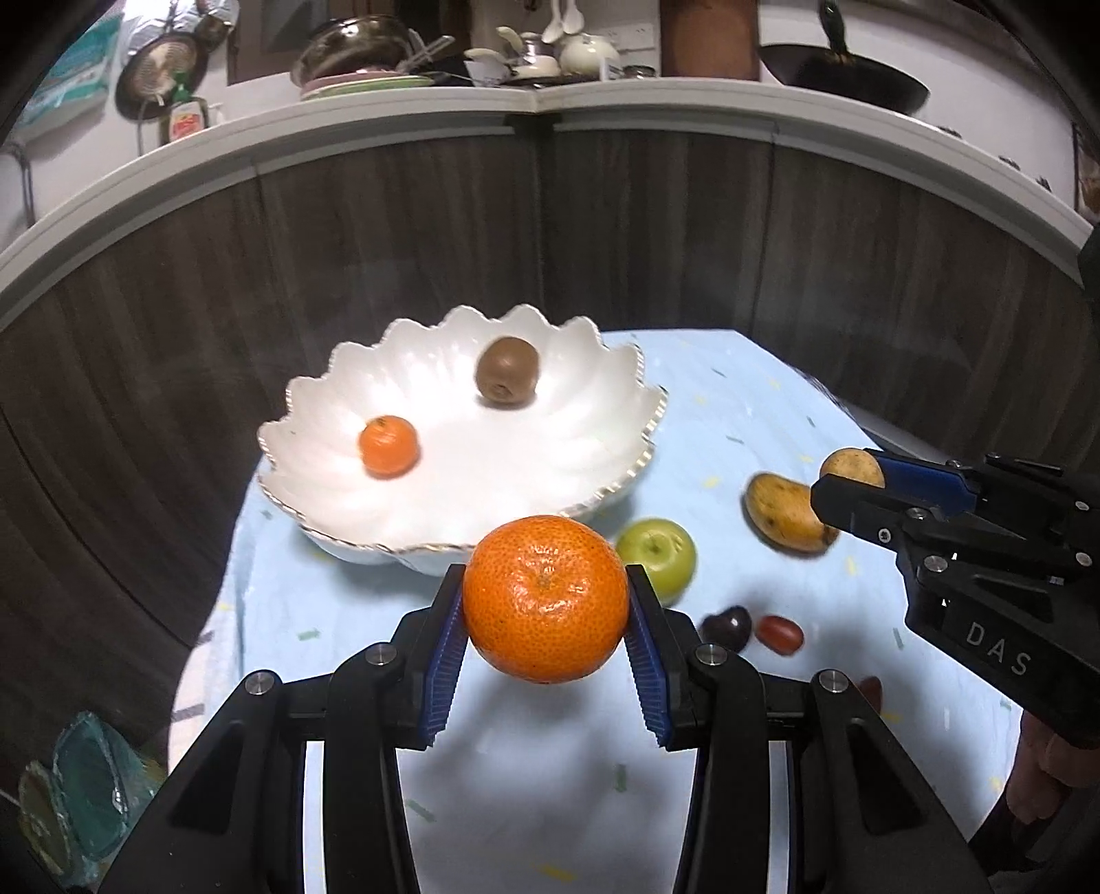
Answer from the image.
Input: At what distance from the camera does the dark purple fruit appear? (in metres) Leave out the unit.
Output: 0.190
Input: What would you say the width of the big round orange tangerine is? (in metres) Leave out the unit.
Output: 0.040
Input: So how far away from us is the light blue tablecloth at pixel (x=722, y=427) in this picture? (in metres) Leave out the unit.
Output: 0.346
